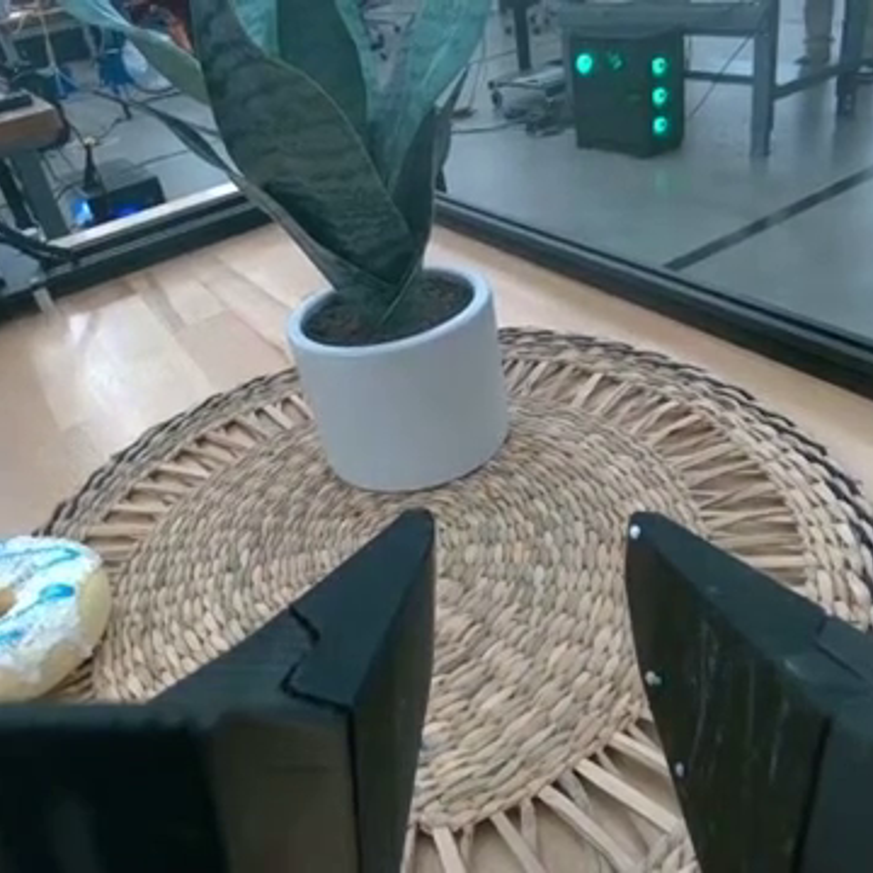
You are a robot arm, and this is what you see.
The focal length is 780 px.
- Left or right of the gripper: the white pot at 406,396?
- I'm going with left.
- How much more must the gripper move forward for its fingers to be level with the white pot?
- That'd be 22.7 centimetres.
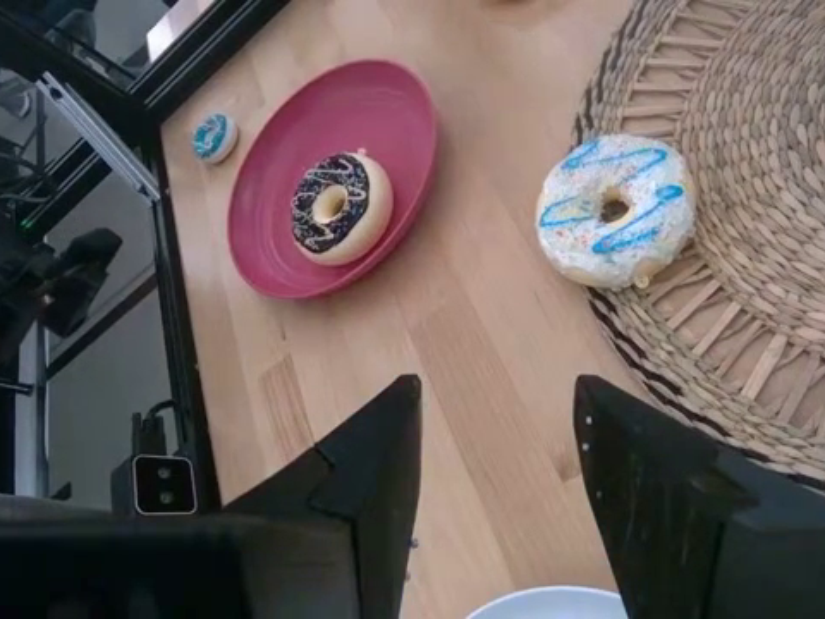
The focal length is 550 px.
- Left or right of the gripper: the cream sprinkled donut at 614,214?
- I'm going with right.
- How much more must the gripper move forward for its fingers to be level with the cream sprinkled donut at 614,214?
- That'd be 19.8 centimetres.
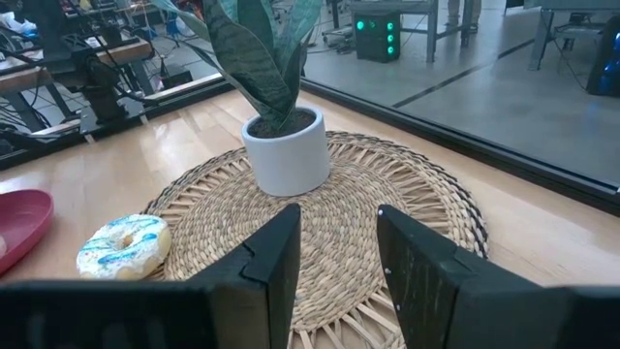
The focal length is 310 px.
- Left or right of the gripper: the cream-white donut at 126,250?
- I'm going with left.
- How much more must the gripper move forward for its fingers to be level with the cream-white donut at 126,250?
- That'd be 15.0 centimetres.
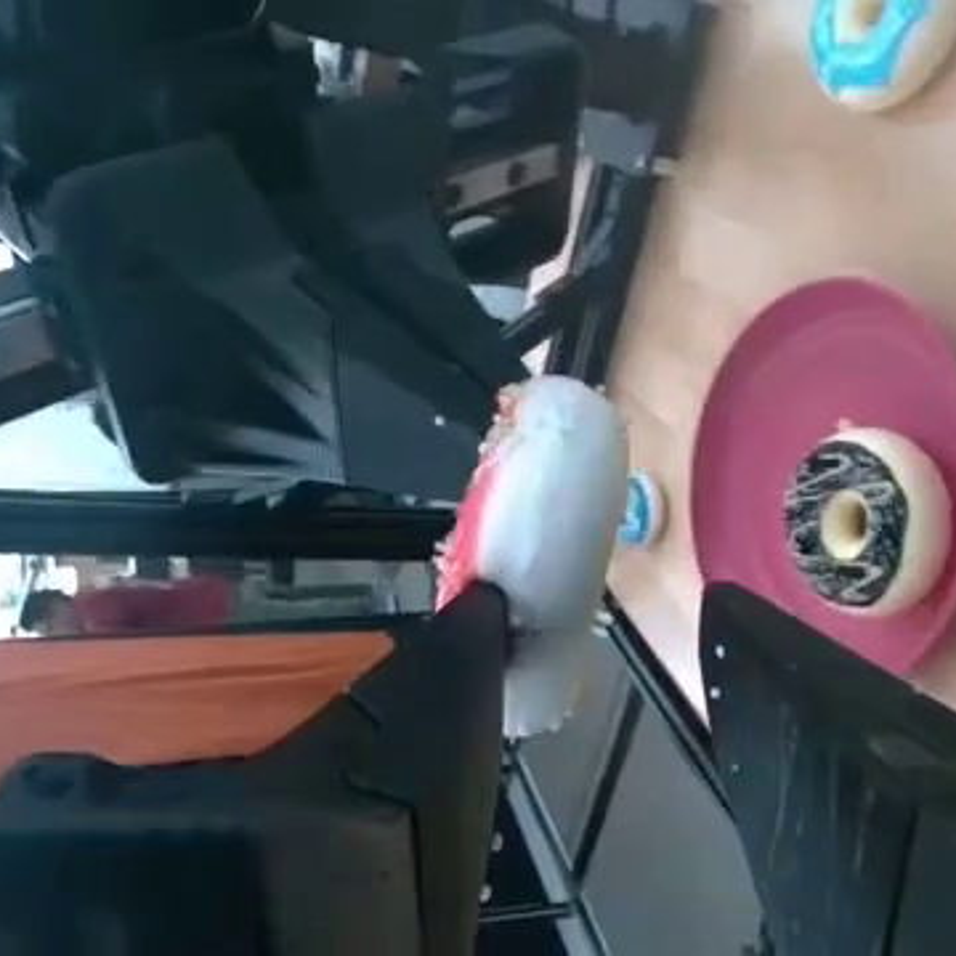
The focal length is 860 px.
- Left or right of the gripper: the red plate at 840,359?
- I'm going with right.
- How much more must the gripper move forward for its fingers to be level with the red plate?
- That'd be 32.2 centimetres.
